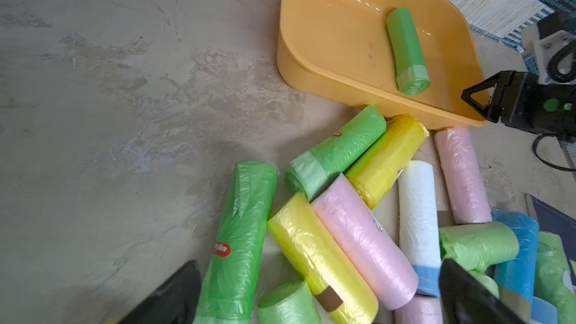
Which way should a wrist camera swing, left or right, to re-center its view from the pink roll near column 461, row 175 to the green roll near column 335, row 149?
left

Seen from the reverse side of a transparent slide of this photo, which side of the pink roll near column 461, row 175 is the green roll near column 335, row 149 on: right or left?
right

